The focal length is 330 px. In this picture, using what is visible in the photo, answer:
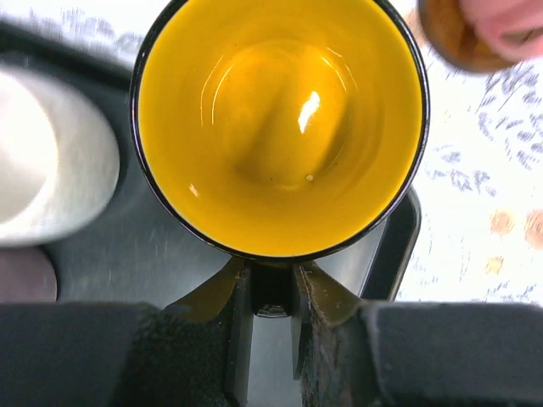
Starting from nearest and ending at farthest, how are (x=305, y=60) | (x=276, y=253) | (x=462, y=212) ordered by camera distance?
(x=276, y=253) < (x=305, y=60) < (x=462, y=212)

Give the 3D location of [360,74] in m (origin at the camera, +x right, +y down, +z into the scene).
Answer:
(0.030, -0.047, 0.118)

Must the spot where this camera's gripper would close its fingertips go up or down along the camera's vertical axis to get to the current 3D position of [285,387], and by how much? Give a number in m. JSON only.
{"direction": "down", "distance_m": 0.128}

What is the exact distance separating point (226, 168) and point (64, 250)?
0.170 m

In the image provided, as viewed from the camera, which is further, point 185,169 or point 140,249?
point 140,249

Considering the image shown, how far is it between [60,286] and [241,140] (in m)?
0.191

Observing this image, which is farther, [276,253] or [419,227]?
[419,227]

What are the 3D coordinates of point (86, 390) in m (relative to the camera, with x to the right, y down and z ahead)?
(-0.017, 0.016, 0.029)

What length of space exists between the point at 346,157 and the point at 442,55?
7.66 inches

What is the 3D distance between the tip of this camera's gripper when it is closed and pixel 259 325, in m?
0.135

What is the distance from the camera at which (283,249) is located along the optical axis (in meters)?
0.109

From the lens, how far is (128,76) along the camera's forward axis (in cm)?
21.6

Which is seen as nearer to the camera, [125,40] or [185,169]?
[185,169]

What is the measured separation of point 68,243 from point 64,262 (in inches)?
0.55

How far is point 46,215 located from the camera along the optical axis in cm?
16.2

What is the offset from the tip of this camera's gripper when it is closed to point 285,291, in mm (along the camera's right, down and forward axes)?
(5, 13, -23)

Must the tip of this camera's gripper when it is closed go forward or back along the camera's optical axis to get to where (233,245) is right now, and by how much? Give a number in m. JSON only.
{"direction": "back", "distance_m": 0.042}

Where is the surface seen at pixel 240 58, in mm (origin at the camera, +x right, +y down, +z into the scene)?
(-14, -59, 131)

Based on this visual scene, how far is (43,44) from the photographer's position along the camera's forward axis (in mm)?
207

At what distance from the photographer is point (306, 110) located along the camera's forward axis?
13.9 cm

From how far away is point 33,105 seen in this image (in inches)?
5.98

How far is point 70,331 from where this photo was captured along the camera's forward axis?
3.2 cm

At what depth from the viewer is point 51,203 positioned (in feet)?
0.523

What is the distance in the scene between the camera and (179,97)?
11.7 centimetres

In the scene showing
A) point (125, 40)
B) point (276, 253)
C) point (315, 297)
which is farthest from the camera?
point (125, 40)

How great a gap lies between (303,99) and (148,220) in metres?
0.160
